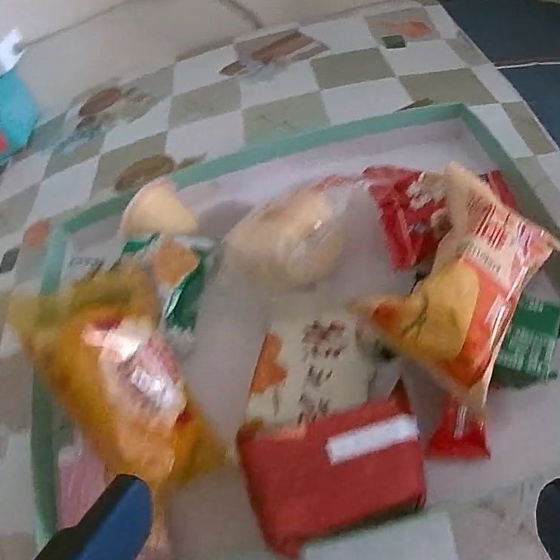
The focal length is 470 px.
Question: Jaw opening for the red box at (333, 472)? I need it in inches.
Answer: 1.7 inches

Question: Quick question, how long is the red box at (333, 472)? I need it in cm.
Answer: 6.6 centimeters

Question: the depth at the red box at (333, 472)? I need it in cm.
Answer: 16.5 centimeters

